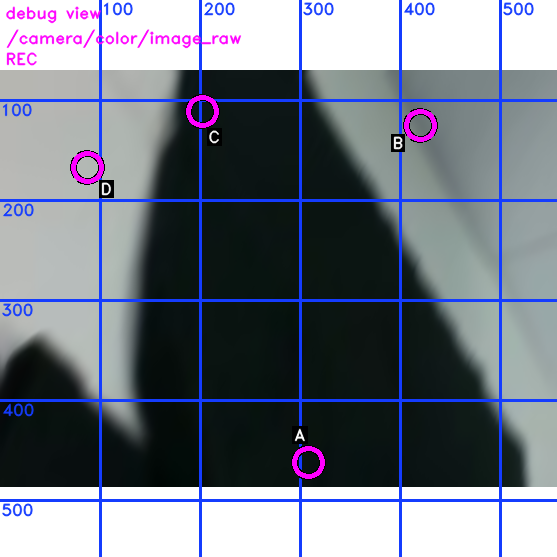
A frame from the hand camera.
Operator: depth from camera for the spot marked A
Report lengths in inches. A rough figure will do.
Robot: 17 inches.
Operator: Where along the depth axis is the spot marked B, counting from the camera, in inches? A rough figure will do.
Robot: 41 inches.
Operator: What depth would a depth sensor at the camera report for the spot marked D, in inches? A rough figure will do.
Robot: 15 inches.
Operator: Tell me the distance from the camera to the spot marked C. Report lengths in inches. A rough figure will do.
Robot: 19 inches.
